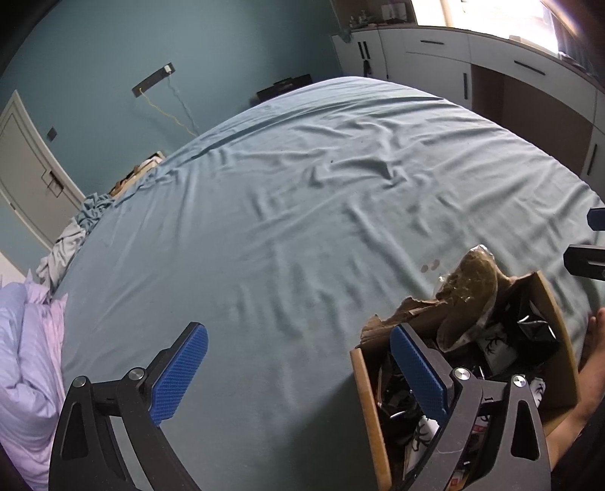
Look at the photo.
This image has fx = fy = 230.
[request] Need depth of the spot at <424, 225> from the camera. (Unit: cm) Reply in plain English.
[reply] Measured from the camera, the spot at <424, 225> is 25.8 centimetres away.
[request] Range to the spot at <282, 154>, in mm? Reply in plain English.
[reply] The estimated depth of the spot at <282, 154> from the camera is 456 millimetres.
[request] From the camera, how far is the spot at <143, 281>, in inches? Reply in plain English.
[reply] The distance from the camera to the spot at <143, 281> is 14.1 inches.
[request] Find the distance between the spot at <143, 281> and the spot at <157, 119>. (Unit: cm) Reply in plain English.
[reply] The 3D distance between the spot at <143, 281> and the spot at <157, 119> comes to 158.4 centimetres.
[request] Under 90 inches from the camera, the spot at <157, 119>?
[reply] yep
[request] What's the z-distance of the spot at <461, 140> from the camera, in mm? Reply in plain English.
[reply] Relative to the camera, the spot at <461, 140> sits at a depth of 330 millimetres.
